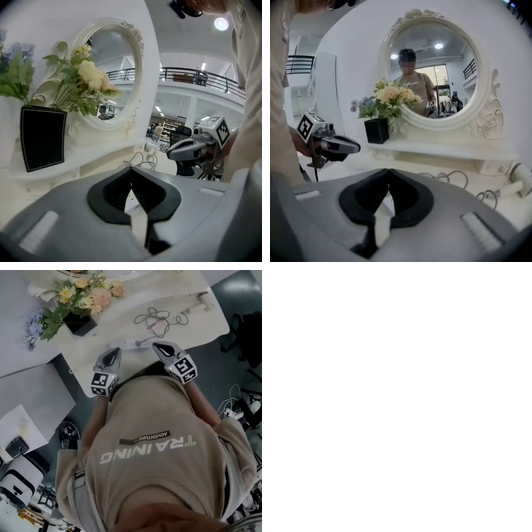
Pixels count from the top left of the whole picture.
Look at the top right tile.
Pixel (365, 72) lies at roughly 456 mm from the camera.
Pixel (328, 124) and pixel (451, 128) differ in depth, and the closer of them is pixel (328, 124).
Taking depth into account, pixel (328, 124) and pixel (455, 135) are 493 mm apart.
